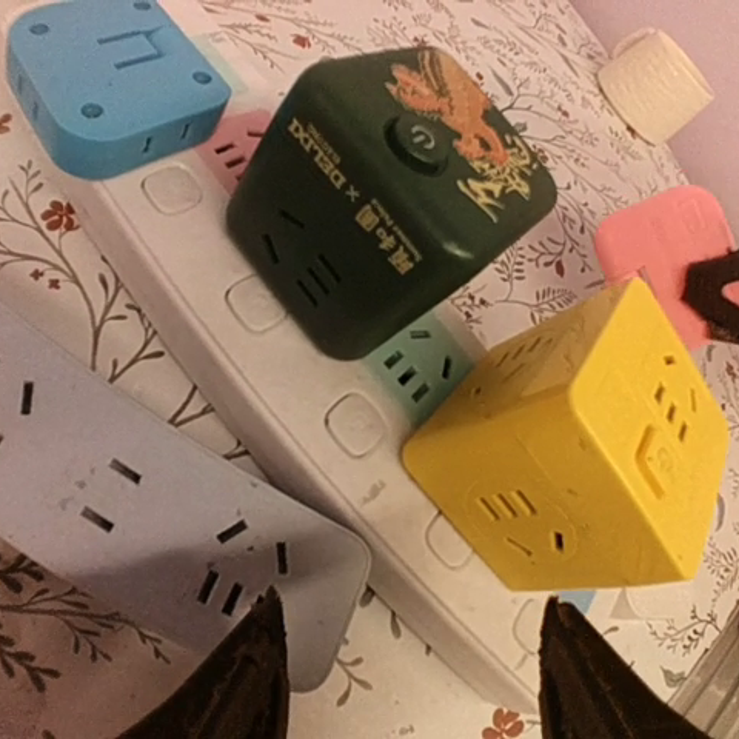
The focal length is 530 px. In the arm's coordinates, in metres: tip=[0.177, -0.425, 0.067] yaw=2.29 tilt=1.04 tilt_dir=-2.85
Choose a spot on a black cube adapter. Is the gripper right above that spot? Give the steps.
Black cube adapter: pixel (388, 183)
Where the gripper would land: (340, 622)
Offset right in the picture ≈ -0.024 m (measured parallel to the ground, though from here the point appears right of the landing spot)
Offset up in the picture ≈ 0.077 m
Picture right, in the arm's axes = (cos(yaw), sin(yaw)) = (cos(2.29), sin(2.29)) = (-0.659, 0.752)
Picture up, in the arm's axes = (-sin(yaw), cos(yaw)) = (-0.752, -0.659)
Move = offset right × picture right + offset up × picture up = -0.024 × (-0.659, 0.752) + 0.077 × (-0.752, -0.659) = (-0.042, -0.069) m
Target = tip + move = (0.177, -0.425) + (-0.042, -0.069) = (0.135, -0.494) m
Length of the move = √((-0.042)² + (-0.069)²) = 0.081 m
Lined up (within 0.02 m)? 0.081 ≥ 0.02, so no
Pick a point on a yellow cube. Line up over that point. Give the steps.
Yellow cube: pixel (573, 458)
Where the gripper would land: (340, 622)
Offset right in the picture ≈ 0.022 m
Offset up in the picture ≈ 0.033 m
Picture right, in the arm's axes = (cos(yaw), sin(yaw)) = (cos(2.29), sin(2.29)) = (-0.659, 0.752)
Picture up, in the arm's axes = (-sin(yaw), cos(yaw)) = (-0.752, -0.659)
Move = offset right × picture right + offset up × picture up = 0.022 × (-0.659, 0.752) + 0.033 × (-0.752, -0.659) = (-0.039, -0.005) m
Target = tip + move = (0.177, -0.425) + (-0.039, -0.005) = (0.138, -0.430) m
Length of the move = √((-0.039)² + (-0.005)²) = 0.039 m
Lined up to begin with (within 0.02 m)? 0.039 ≥ 0.02, so no
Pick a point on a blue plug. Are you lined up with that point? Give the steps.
Blue plug: pixel (114, 88)
Where the gripper would land: (340, 622)
Offset right in the picture ≈ -0.087 m
Offset up in the picture ≈ 0.120 m
Picture right, in the arm's axes = (cos(yaw), sin(yaw)) = (cos(2.29), sin(2.29)) = (-0.659, 0.752)
Picture up, in the arm's axes = (-sin(yaw), cos(yaw)) = (-0.752, -0.659)
Move = offset right × picture right + offset up × picture up = -0.087 × (-0.659, 0.752) + 0.120 × (-0.752, -0.659) = (-0.033, -0.145) m
Target = tip + move = (0.177, -0.425) + (-0.033, -0.145) = (0.144, -0.570) m
Length of the move = √((-0.033)² + (-0.145)²) = 0.149 m
Lined up (within 0.02 m)? 0.149 ≥ 0.02, so no
